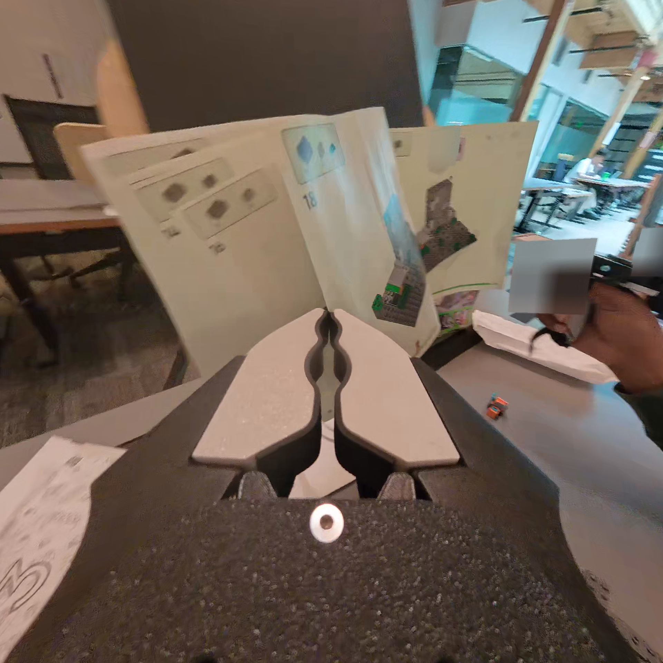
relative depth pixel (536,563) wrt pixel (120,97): -9.8 centimeters
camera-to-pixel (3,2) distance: 363.8 centimeters
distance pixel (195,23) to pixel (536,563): 27.3 centimeters
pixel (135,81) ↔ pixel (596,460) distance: 61.1 centimeters
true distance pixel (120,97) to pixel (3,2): 686.3 centimeters
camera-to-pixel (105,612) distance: 3.9 centimeters
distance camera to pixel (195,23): 16.2 centimeters
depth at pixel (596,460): 38.4 centimeters
